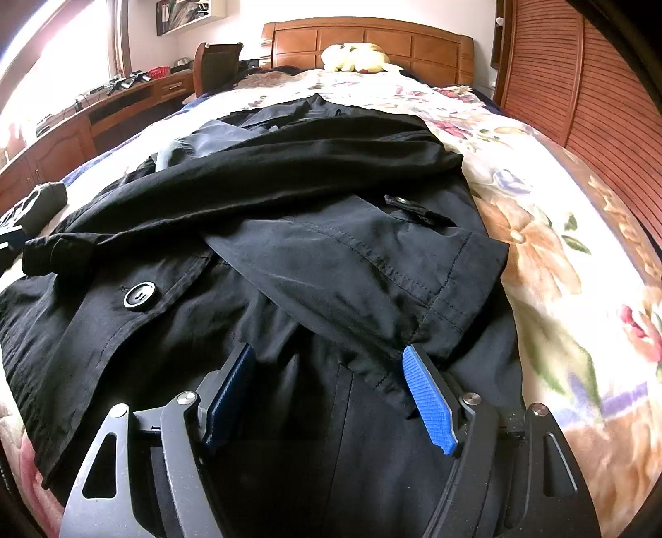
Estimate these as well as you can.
The distance from the camera to point (464, 208) minus the distance to point (436, 421) comes out to 10cm.
From the viewpoint of this photo, point (504, 180) is 29cm away.
Of point (320, 205) and point (185, 400), the more remote from the camera is point (320, 205).
The Euclidean distance from point (314, 209) to point (436, 421) measures 13cm.
Measured from the camera, point (314, 209) is 15cm away.
The range from the camera to point (545, 275) is 15cm.
